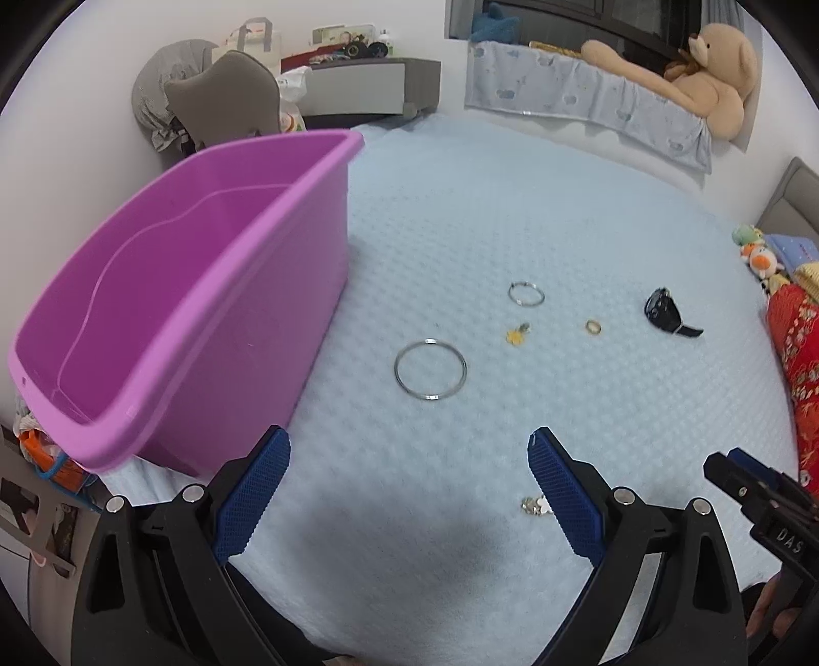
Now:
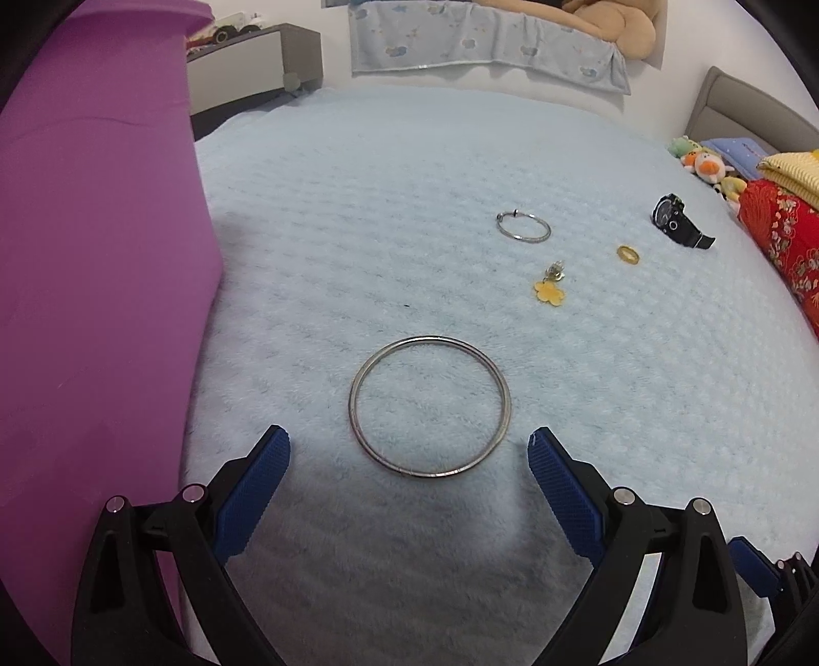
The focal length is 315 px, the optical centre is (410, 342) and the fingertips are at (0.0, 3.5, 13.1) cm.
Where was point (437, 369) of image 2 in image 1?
[439, 357]
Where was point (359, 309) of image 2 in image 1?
[414, 320]
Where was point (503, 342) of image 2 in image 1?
[475, 355]
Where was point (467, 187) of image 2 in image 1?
[505, 257]
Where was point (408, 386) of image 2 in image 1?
[423, 360]
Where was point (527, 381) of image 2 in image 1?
[477, 375]
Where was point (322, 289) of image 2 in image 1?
[398, 304]
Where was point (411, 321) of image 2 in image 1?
[436, 333]
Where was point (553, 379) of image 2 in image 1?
[491, 379]
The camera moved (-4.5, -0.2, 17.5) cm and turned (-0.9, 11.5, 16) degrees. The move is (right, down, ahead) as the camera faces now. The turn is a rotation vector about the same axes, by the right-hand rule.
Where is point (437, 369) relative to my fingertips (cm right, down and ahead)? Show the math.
In image 1: (439, 357)
Lens distortion: small
With the camera's turn undone = (439, 357) rotated by (0.9, -11.5, -16) degrees = (379, 352)
Parallax in x = 379 - 437 = -58 px
Pixels from centre = 379 - 410 = -31 px
Depth = (focal length * move right - pixels from centre * move ahead) / parallax = (315 * (-4.5) - (-31) * 17.5) / (-58) = (-1417.5 - (-542.5)) / (-58) = -875 / (-58) = 15.1 cm
Right of the camera = (x - centre x) * depth / focal length = (437 - 410) * 15.1 / 315 = 1.3 cm
Down from the camera = (y - centre y) * depth / focal length = (369 - 342) * 15.1 / 315 = 1.3 cm
From the fingertips = (right, down, depth) - fingertips = (1.3, 1.3, 15.1) - (0.0, 3.5, 13.1) = (1.3, -2.2, 2.0) cm
Between the fingers? no
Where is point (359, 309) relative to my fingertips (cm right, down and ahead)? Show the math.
In image 1: (414, 320)
Lens distortion: small
With the camera's turn undone = (414, 320) rotated by (0.9, -11.5, -16) degrees = (344, 323)
Parallax in x = 344 - 359 = -15 px
Pixels from centre = 344 - 410 = -66 px
Depth = (focal length * move right - pixels from centre * move ahead) / parallax = (315 * (-4.5) - (-66) * 17.5) / (-15) = (-1417.5 - (-1155)) / (-15) = -262.5 / (-15) = 17.5 cm
Right of the camera = (x - centre x) * depth / focal length = (359 - 410) * 17.5 / 315 = -2.8 cm
Down from the camera = (y - centre y) * depth / focal length = (309 - 342) * 17.5 / 315 = -1.8 cm
From the fingertips = (right, down, depth) - fingertips = (-2.8, -1.8, 17.5) - (0.0, 3.5, 13.1) = (-2.8, -5.3, 4.4) cm
Between the fingers? no
